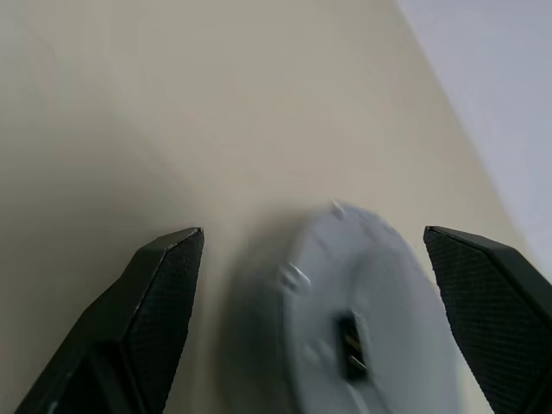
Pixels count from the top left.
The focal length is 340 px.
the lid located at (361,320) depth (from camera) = 11.0cm
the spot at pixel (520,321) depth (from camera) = 6.1cm
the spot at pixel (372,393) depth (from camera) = 10.2cm
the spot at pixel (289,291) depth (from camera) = 9.1cm
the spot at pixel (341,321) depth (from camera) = 10.3cm
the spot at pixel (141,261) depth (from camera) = 6.9cm
